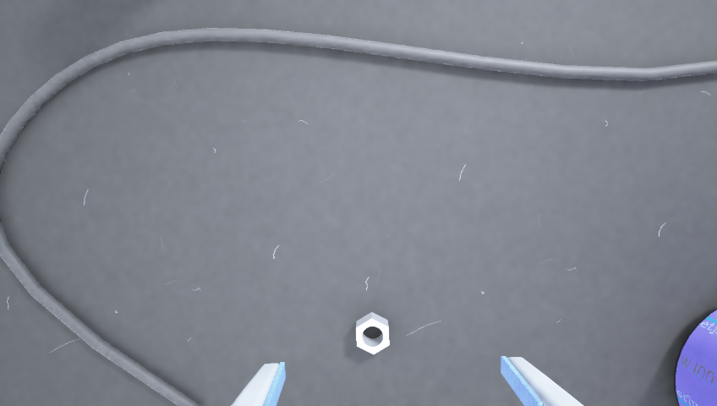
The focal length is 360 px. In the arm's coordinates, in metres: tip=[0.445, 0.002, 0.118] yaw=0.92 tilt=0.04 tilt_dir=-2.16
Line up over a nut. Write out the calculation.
Nut: pixel (372, 342)
Spot straight below the gripper: (387, 318)
Offset right in the image ≈ -0.007 m
Offset up in the image ≈ -0.008 m
Image right, in the arm's axes = (cos(yaw), sin(yaw)) = (cos(0.92), sin(0.92)) = (0.606, 0.796)
Image up, in the arm's axes = (-sin(yaw), cos(yaw)) = (-0.796, 0.606)
Move = offset right · image right + offset up · image up = -0.007 · (0.606, 0.796) + (-0.008) · (-0.796, 0.606) = (0.002, -0.010) m
Goal = tip + move = (0.445, 0.002) + (0.002, -0.010) = (0.447, -0.008) m
Length of the move = √(0.002² + (-0.010)²) = 0.010 m
Lined up before moving (within 0.02 m)? 0.010 < 0.02, so yes
